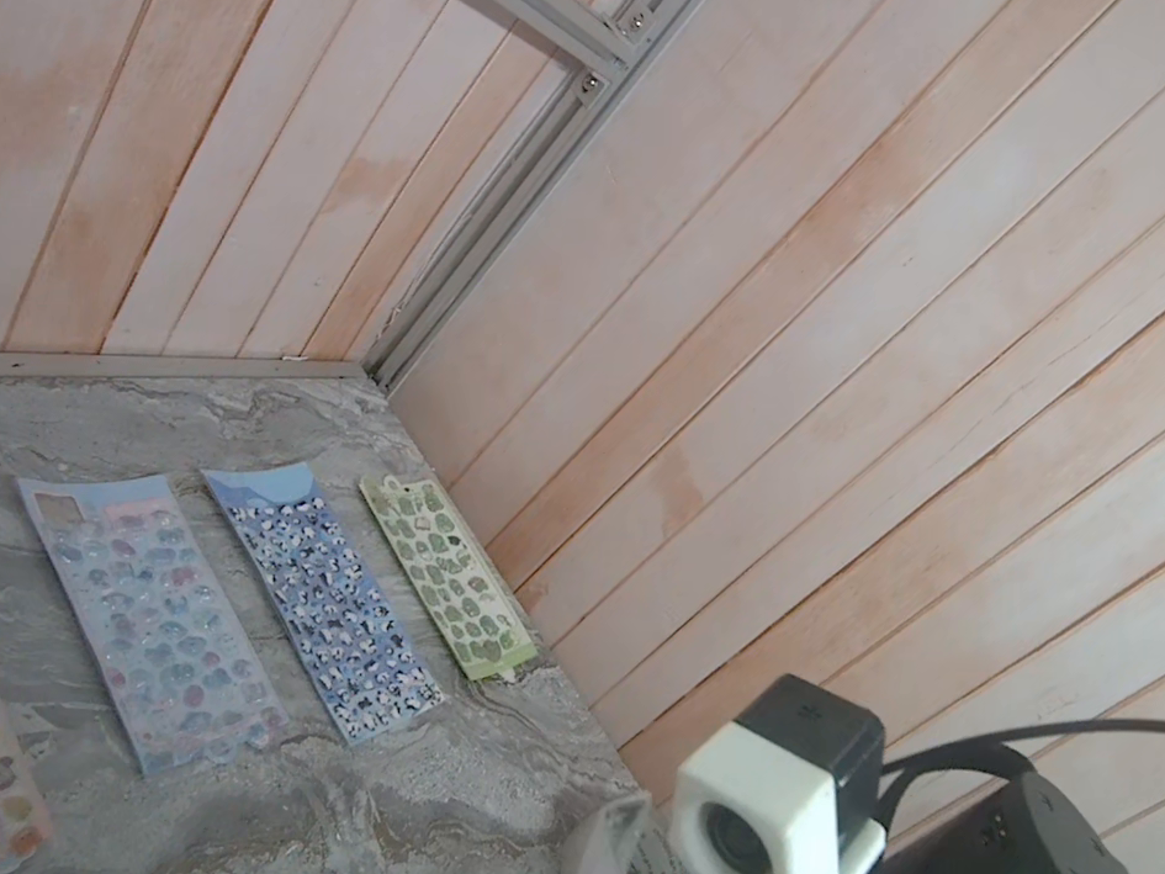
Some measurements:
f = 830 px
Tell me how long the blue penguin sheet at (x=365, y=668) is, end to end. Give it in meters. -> 0.21m
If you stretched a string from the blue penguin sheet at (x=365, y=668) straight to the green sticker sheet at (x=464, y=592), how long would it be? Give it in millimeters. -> 138mm
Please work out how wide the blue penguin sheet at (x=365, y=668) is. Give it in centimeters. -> 7cm
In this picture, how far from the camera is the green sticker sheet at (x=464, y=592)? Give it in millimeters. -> 726mm
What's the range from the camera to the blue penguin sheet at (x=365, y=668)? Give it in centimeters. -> 60cm
